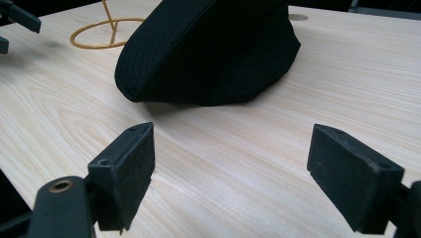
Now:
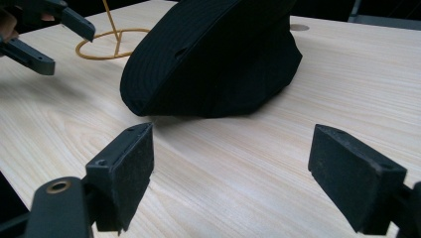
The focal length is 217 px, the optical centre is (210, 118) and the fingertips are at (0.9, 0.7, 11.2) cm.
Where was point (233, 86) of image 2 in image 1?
[230, 74]
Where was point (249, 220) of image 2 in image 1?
[245, 206]
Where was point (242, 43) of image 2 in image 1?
[239, 28]
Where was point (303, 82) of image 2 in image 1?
[301, 71]
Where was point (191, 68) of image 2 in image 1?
[187, 53]
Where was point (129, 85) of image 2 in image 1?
[124, 72]
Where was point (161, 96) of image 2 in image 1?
[155, 82]
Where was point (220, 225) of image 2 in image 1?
[216, 211]
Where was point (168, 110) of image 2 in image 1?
[163, 97]
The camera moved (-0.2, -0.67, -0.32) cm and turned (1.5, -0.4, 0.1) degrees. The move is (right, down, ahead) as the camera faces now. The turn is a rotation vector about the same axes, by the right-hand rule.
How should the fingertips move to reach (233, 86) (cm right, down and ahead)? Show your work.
Same point in image 1: (230, 74)
Lens distortion: small
With the camera's turn undone = (230, 74) rotated by (-1.5, 0.4, -0.1) degrees = (231, 80)
Disparity in y = 80 - 86 = -6 px, too small to triangulate
Estimated depth ≈ 23.3 cm
Right of the camera = (x - centre x) * depth / focal length = (233 - 210) * 23.3 / 217 = 2.5 cm
Down from the camera = (y - centre y) * depth / focal length = (86 - 118) * 23.3 / 217 = -3.4 cm
From the fingertips = (right, down, depth) - fingertips = (2.5, -3.4, 23.3) - (0.9, 0.7, 11.2) = (1.6, -4.1, 12.1) cm
Between the fingers? no
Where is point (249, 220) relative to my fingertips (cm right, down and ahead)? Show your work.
Same point in image 1: (245, 206)
Lens distortion: small
With the camera's turn undone = (245, 206) rotated by (-1.5, 0.4, -0.1) degrees = (247, 213)
Disparity in y = 213 - 220 = -7 px, too small to triangulate
Estimated depth ≈ 14.9 cm
Right of the camera = (x - centre x) * depth / focal length = (249 - 210) * 14.9 / 217 = 2.7 cm
Down from the camera = (y - centre y) * depth / focal length = (220 - 118) * 14.9 / 217 = 7.0 cm
From the fingertips = (right, down, depth) - fingertips = (2.7, 7.0, 14.9) - (0.9, 0.7, 11.2) = (1.8, 6.3, 3.7) cm
Between the fingers? no
